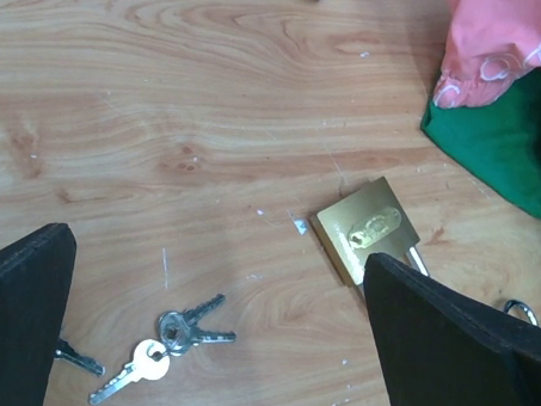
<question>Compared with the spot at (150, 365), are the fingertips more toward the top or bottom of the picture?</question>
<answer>top</answer>
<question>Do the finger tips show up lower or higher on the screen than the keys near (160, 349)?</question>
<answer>higher</answer>
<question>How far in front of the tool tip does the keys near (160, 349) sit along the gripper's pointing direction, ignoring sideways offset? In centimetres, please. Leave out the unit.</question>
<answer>2.7</answer>
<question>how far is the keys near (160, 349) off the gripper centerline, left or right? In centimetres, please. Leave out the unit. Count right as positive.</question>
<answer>-2.8</answer>
